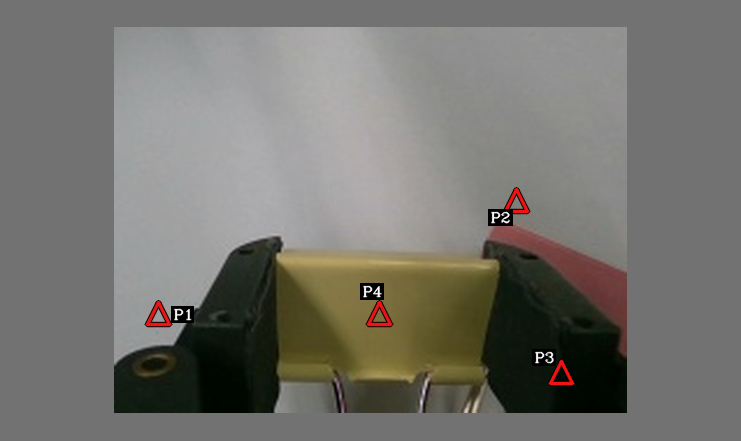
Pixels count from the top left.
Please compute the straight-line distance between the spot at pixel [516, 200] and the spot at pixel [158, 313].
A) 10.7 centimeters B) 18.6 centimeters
A) 10.7 centimeters
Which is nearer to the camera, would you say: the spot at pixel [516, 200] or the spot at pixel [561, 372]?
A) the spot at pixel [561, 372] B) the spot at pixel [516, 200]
A) the spot at pixel [561, 372]
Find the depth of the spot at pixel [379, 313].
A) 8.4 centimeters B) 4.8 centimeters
A) 8.4 centimeters
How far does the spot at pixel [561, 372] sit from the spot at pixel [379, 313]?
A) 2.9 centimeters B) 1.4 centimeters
A) 2.9 centimeters
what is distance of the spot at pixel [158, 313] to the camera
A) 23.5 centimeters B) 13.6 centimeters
B) 13.6 centimeters
